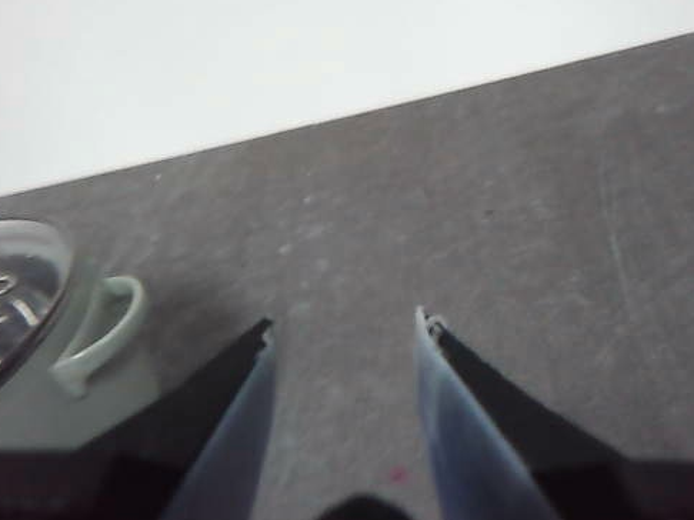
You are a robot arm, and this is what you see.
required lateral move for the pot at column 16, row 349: left
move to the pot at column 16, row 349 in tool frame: left by 6.5 inches / down by 4.1 inches / forward by 6.4 inches
